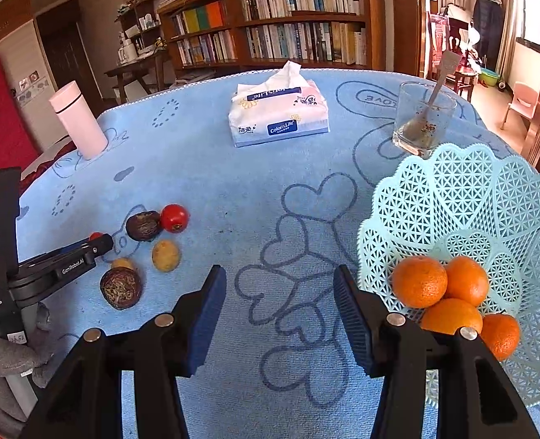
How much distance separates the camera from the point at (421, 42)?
861 millimeters
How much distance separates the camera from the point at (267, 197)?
254 millimeters
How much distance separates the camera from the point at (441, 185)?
187 millimeters
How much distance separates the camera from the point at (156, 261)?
210 millimeters
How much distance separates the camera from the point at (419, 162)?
182 millimeters
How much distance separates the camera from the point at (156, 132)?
396 millimeters
